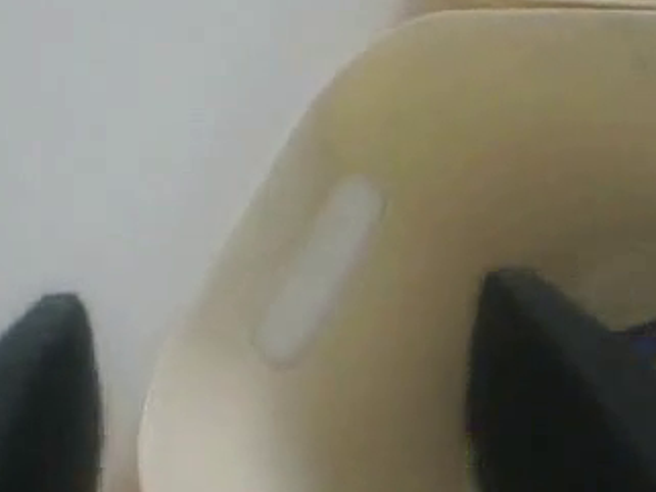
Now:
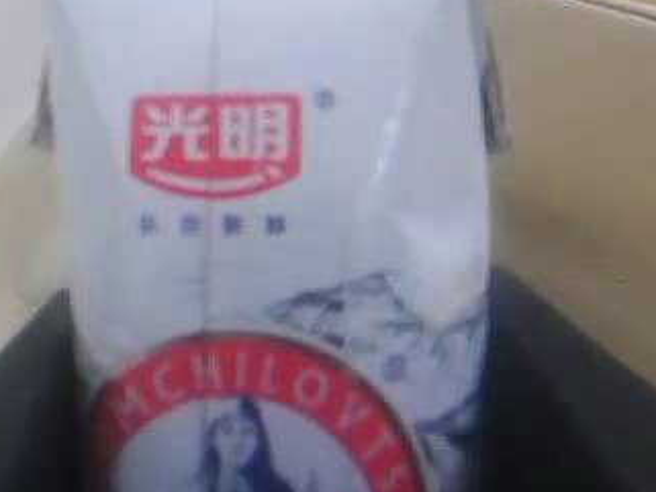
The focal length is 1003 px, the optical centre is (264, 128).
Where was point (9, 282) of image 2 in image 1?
[244, 351]
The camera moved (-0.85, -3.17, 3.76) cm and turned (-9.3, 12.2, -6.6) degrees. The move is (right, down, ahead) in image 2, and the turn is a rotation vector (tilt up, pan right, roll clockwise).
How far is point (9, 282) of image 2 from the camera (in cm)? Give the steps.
Same point in image 1: (244, 351)
Lens distortion: small
Without the rotation = (244, 351) rotated by (9.3, -12.2, 6.6) degrees = (12, 172)
Disparity in y = 172 − 282 = -110 px
Pixels from centre = 172 − 128 = 44 px
Depth = (focal length × move down − pixels from centre × move ahead) / disparity = (1003 × (-3.17) − 44 × 3.76) / (-110) = (-3179.51 − 165.44) / (-110) = -3344.95 / (-110) = 30.4 cm
